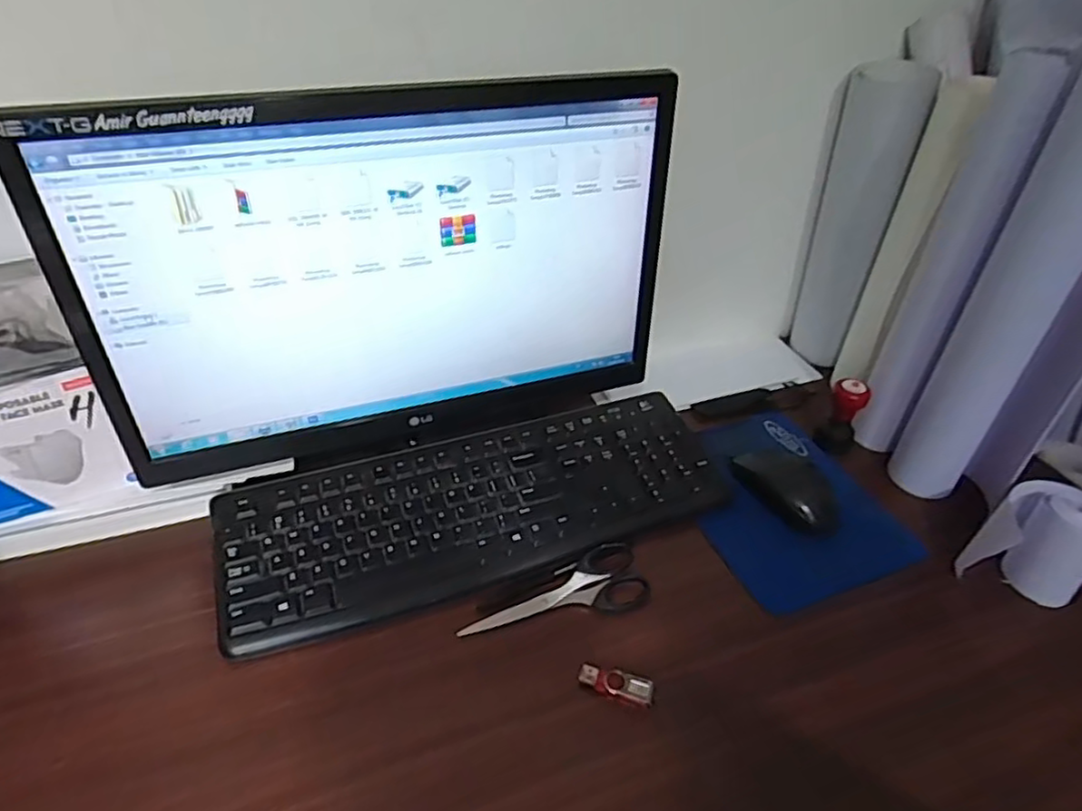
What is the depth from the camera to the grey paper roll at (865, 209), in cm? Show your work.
Edges: (906, 59), (806, 362)
Real size parallel to the image plane ≈ 35.7 cm
Apparent size = √((906 − 806)² + (362 − 59)²) = 319 px
Focal length ≈ 660 px
Depth = focal length × real size ÷ apparent size = 660 × 35.7 ÷ 319 = 73.9 cm
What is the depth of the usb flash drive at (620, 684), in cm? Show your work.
Edges: (578, 673), (653, 695)
Real size parallel to the image plane ≈ 5.6 cm
Apparent size = √((653 − 578)² + (695 − 673)²) = 78 px
Depth = focal length × real size ÷ apparent size = 660 × 5.6 ÷ 78 = 47.4 cm
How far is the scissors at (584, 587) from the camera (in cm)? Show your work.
Edges: (457, 631), (646, 601)
Real size parallel to the image plane ≈ 15.5 cm
Apparent size = √((646 − 457)² + (631 − 601)²) = 191 px
Depth = focal length × real size ÷ apparent size = 660 × 15.5 ÷ 191 = 53.6 cm
